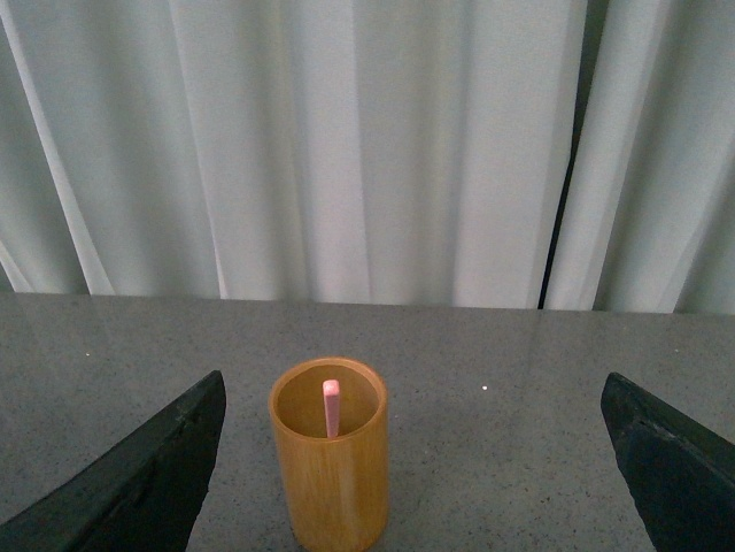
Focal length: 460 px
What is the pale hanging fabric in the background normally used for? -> It looks like a curtain, which is normally used to block light or give privacy.
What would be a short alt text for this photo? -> Cup with a pink stick on a grey table
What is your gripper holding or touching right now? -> My gripper doesn't appear to be holding or touching anything; its dark fingers are wide apart.
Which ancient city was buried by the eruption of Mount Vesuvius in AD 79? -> The Roman city of Pompeii was buried by that eruption.
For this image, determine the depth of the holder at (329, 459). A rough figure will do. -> 11 inches
